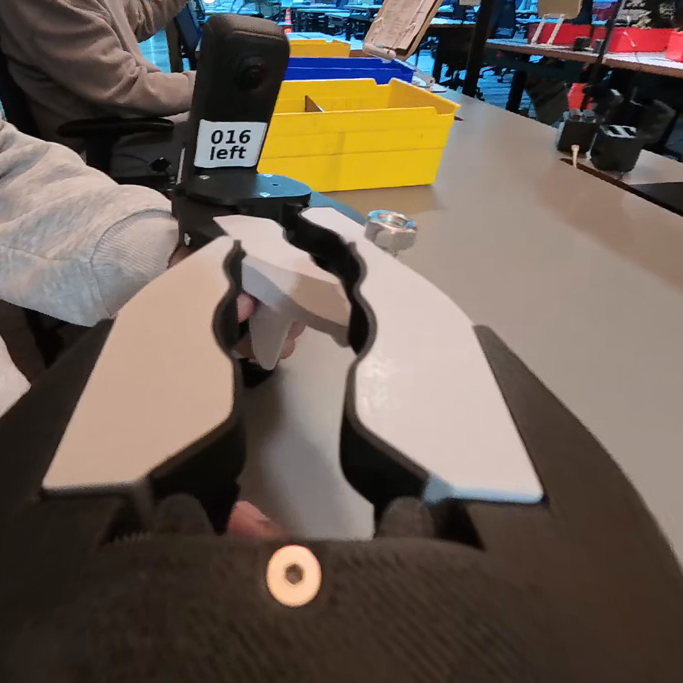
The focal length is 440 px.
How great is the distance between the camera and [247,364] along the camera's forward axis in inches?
11.43

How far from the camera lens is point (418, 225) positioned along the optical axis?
484 millimetres

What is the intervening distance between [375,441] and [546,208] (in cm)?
55.1

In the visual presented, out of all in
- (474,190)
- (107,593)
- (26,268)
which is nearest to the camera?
(107,593)

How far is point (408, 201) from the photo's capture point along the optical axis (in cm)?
53.5

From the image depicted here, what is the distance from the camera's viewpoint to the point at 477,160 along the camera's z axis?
0.674 metres

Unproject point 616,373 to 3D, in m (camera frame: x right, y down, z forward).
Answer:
(0.180, 0.016, 0.325)

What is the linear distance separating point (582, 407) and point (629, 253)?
246mm

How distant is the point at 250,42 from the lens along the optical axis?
0.627ft

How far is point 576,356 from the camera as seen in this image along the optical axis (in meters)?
0.335

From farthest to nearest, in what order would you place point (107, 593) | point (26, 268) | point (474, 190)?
point (474, 190) → point (26, 268) → point (107, 593)

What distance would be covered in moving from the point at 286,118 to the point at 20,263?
30.6cm

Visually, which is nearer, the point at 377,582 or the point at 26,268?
the point at 377,582

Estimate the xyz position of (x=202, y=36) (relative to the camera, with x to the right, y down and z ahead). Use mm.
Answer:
(-69, -151, 192)

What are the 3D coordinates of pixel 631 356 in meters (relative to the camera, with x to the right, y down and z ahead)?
(0.199, 0.005, 0.340)

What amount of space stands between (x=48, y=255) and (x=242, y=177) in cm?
14.6

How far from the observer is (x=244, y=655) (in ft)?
0.162

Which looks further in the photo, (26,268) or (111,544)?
(26,268)

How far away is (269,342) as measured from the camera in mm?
193

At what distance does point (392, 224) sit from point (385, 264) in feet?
0.127

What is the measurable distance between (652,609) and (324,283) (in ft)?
0.400

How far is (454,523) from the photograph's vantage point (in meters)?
0.072

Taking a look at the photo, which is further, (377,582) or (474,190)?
(474,190)
